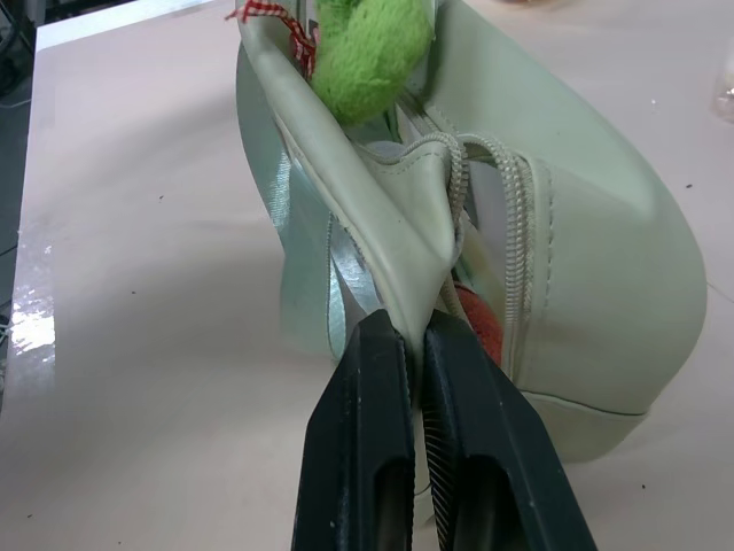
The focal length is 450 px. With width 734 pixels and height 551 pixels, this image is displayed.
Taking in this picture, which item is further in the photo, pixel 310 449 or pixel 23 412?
pixel 23 412

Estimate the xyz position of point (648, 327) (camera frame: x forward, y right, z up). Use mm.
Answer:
(99, 65, -12)

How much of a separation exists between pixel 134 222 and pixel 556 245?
31.8 centimetres

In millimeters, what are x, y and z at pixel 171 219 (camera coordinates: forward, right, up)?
(328, -136, 40)

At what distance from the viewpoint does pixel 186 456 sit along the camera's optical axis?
217 mm

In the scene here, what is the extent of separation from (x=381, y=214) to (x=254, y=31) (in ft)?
0.275

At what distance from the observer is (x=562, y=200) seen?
0.092m

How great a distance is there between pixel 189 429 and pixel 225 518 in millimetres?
48

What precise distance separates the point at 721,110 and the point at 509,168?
353 millimetres

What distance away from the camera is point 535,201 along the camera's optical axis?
91 mm

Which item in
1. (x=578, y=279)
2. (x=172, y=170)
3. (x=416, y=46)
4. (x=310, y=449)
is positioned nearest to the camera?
(x=310, y=449)

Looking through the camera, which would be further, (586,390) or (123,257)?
(123,257)

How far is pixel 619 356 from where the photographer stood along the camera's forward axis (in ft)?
0.333

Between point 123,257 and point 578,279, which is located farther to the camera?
point 123,257

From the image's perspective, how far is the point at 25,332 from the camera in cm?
28.0

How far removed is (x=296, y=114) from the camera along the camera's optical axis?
11.8 cm

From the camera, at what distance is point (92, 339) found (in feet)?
0.882

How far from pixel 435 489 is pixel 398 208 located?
0.056 m

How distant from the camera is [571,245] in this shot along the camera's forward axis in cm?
9.3

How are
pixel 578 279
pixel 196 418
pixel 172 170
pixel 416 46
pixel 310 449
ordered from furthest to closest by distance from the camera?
pixel 172 170 → pixel 196 418 → pixel 416 46 → pixel 578 279 → pixel 310 449

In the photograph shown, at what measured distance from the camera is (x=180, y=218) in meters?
0.328

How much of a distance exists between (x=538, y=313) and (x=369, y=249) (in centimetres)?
3.8

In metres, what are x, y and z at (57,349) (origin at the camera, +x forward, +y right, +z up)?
(0.268, -0.180, -0.044)
